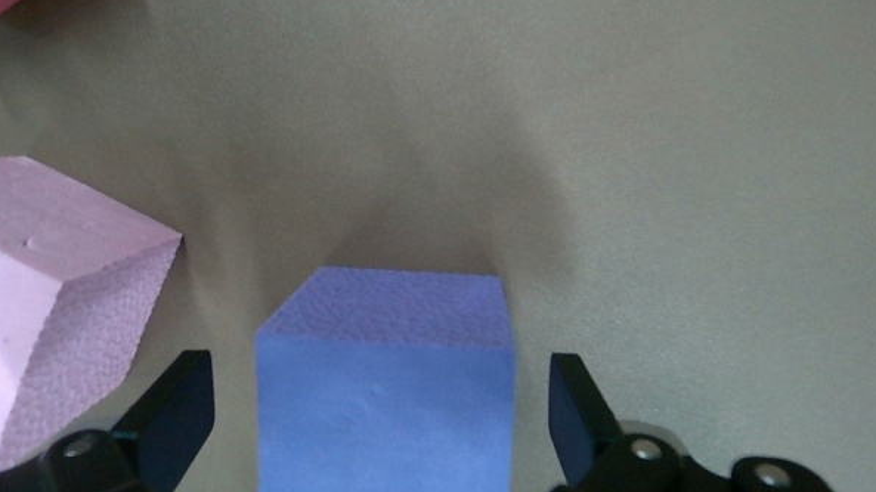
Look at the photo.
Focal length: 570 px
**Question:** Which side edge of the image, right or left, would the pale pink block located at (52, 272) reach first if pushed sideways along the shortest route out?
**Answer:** Left

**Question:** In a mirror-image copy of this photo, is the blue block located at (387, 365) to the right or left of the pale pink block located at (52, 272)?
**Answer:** Left

